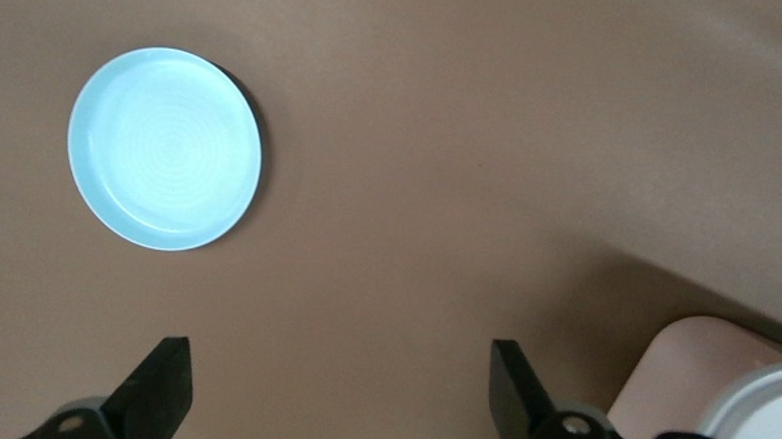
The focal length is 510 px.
What is the lateral distance, with direction, from the gripper tips to the light blue plate located at (164, 153)? -> left 7.3 inches
How far is the light blue plate located at (164, 153) in front of your fingers, counting only the direction they point? -> approximately 12.5 inches
